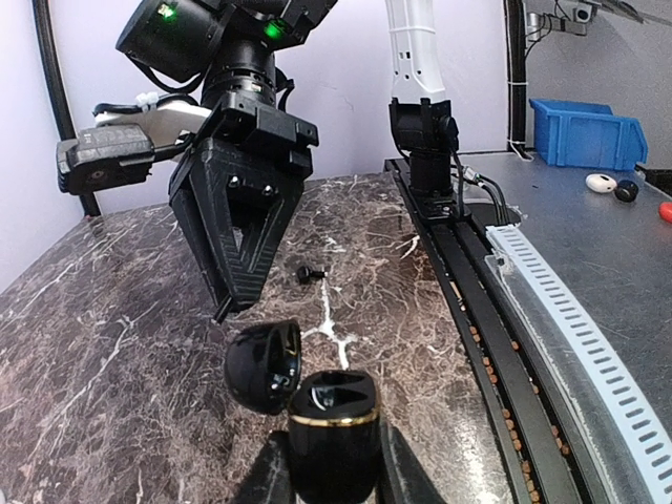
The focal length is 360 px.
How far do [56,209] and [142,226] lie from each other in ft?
0.97

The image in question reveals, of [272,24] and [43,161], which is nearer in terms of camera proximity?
[272,24]

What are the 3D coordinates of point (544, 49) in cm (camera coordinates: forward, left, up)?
(71.1, -56.2, 52.7)

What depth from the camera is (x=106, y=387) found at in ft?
0.89

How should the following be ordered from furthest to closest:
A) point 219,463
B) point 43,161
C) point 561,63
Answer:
point 561,63, point 43,161, point 219,463

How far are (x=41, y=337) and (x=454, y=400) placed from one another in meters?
0.46

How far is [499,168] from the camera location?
0.61 meters

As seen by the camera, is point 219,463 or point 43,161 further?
point 43,161

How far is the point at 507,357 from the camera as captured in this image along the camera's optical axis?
0.25 metres

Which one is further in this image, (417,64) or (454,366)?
(417,64)

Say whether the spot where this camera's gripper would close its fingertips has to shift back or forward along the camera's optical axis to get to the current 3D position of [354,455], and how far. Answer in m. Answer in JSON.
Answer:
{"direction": "back", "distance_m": 0.025}

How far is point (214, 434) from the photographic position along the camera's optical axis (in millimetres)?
227

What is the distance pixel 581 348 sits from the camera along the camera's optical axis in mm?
236

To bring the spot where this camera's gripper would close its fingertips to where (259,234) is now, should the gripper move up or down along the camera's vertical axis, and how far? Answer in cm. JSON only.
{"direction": "up", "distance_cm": 6.5}

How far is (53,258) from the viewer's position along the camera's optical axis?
546 millimetres

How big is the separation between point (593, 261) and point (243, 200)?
0.37 meters

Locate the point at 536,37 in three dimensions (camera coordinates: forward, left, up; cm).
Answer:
(54.9, -42.0, 43.4)

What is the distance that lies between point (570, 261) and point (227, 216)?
13.97 inches

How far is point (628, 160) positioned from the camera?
1.737 feet

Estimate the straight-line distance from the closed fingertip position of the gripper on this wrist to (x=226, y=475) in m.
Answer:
0.15

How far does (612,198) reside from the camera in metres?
0.45

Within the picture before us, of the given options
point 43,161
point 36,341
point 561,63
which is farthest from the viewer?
point 561,63

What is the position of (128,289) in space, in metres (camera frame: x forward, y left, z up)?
(0.417, 0.257, -0.046)

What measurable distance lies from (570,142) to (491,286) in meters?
0.45

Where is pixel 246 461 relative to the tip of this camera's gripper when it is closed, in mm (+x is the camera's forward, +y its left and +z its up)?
(114, 56, -83)

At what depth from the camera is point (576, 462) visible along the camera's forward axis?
6.37 inches

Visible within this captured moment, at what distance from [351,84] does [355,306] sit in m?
0.50
